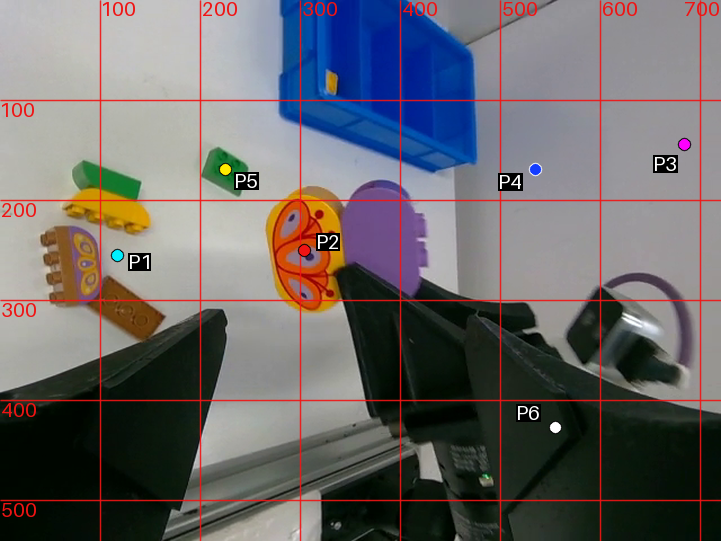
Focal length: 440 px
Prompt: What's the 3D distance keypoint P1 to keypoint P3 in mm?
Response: 730 mm

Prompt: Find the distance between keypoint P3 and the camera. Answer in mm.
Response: 616 mm

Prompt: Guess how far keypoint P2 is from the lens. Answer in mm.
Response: 227 mm

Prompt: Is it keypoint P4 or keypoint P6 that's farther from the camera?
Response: keypoint P4

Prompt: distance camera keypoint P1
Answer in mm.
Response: 400 mm

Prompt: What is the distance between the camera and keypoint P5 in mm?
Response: 467 mm

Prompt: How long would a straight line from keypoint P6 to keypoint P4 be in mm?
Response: 770 mm

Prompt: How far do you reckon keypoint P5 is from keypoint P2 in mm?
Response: 283 mm

